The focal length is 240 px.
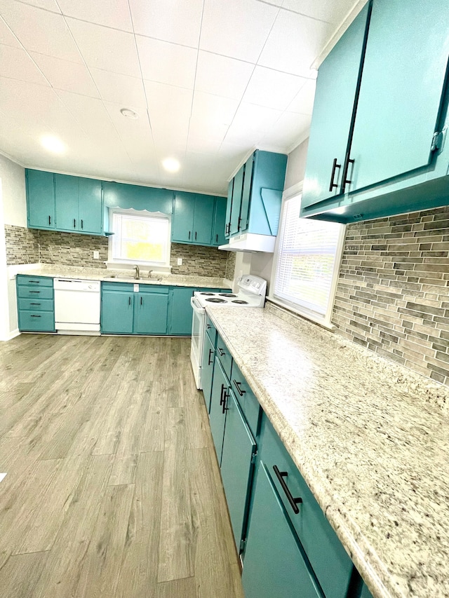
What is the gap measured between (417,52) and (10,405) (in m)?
3.11

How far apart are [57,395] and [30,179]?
10.5 ft

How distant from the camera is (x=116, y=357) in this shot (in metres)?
3.12

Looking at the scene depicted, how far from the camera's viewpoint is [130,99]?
5.69 feet

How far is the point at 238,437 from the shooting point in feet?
3.66

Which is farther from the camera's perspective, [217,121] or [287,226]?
[287,226]

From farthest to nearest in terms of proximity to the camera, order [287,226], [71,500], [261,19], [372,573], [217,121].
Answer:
[287,226] → [217,121] → [71,500] → [261,19] → [372,573]

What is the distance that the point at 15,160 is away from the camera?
3.25 m

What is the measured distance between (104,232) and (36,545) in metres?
3.71

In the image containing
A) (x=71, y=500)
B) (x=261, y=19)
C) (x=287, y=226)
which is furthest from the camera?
(x=287, y=226)

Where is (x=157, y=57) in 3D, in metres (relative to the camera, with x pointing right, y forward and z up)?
(-0.37, 1.35, 1.33)

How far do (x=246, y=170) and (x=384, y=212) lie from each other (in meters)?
1.78

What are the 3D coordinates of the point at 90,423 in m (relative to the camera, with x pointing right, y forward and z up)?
(-1.04, 1.89, -0.96)

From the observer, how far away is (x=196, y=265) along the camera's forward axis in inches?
178

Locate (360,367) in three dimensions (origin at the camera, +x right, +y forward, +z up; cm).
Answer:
(64, 115, -32)

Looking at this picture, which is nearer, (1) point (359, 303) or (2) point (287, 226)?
(1) point (359, 303)

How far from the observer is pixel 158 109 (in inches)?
72.4

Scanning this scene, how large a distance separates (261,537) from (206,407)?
134cm

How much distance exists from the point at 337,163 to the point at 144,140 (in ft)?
6.78

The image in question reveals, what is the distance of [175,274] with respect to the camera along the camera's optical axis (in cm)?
447

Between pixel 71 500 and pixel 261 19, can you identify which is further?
pixel 71 500

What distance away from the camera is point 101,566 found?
1.04m

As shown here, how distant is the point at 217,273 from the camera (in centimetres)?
459
